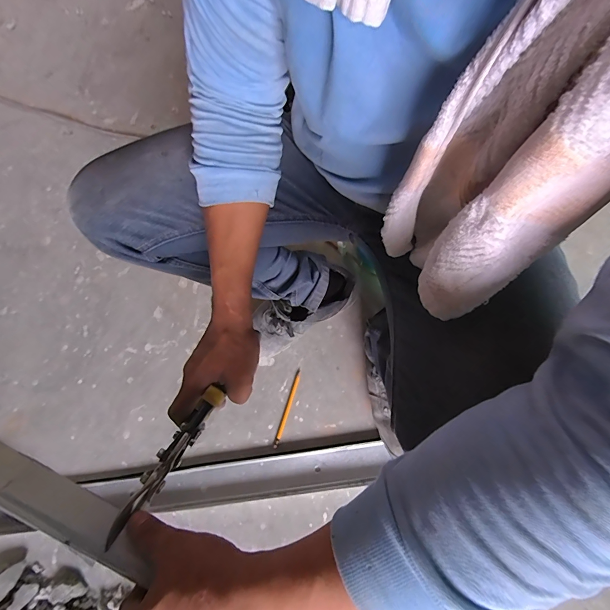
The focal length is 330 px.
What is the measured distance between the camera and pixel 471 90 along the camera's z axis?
0.594 feet

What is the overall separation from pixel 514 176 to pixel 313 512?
0.678m

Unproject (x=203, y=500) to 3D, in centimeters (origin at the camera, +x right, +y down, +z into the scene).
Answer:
(-20.4, 39.4, 66.9)

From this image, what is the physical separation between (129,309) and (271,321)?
0.371 metres

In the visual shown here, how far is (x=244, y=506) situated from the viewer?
25.88 inches

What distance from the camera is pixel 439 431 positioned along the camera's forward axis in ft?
0.707

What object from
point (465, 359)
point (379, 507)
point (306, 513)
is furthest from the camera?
point (306, 513)

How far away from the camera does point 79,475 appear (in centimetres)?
70.8

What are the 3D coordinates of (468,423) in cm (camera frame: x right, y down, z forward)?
(10.0, 7.2, 20.2)

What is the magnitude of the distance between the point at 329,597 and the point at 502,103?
0.295m

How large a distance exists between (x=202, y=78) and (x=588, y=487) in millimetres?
412

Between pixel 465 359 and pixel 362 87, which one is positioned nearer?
pixel 362 87

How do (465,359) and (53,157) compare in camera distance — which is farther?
(53,157)

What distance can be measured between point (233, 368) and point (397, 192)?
0.230 m

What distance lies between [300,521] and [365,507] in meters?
0.535

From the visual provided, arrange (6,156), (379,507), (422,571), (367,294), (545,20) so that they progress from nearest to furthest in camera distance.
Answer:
(545,20), (422,571), (379,507), (367,294), (6,156)

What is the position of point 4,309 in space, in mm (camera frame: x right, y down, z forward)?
(-742, 12, 817)

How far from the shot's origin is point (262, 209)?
0.378 meters

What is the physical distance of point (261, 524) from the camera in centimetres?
65.3

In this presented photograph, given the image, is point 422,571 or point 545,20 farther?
point 422,571

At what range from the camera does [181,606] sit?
0.706 ft

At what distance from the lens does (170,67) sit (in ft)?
3.326

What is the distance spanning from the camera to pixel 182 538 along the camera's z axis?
25.0 cm
